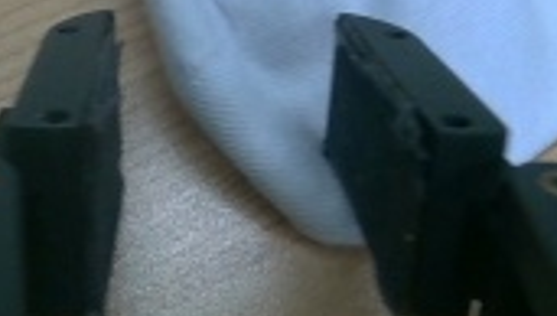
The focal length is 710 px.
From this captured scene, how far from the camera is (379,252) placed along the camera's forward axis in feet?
0.29

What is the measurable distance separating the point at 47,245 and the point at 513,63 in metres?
0.09

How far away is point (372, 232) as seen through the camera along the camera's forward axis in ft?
0.30

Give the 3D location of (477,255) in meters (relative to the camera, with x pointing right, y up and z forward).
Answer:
(0.021, -0.010, 0.081)

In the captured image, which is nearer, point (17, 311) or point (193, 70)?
point (17, 311)

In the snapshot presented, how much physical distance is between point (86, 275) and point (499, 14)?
0.296 feet

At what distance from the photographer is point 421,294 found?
3.23 inches

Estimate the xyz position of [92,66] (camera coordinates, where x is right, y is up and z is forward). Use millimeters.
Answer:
(-23, 11, 84)

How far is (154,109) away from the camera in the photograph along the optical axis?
11.2cm

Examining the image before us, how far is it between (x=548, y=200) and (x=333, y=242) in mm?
42

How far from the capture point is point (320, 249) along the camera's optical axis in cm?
11.0

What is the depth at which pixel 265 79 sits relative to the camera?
0.342 ft

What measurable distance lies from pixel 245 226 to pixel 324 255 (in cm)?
1.2

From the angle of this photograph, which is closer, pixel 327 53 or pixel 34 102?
pixel 34 102

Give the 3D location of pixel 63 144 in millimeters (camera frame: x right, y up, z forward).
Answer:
(-23, 1, 72)

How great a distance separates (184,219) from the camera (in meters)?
0.11

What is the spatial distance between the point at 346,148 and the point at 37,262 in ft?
0.14

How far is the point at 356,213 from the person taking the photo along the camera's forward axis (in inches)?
3.84

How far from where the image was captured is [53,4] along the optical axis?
11.6 centimetres

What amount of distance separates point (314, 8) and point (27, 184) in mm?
55
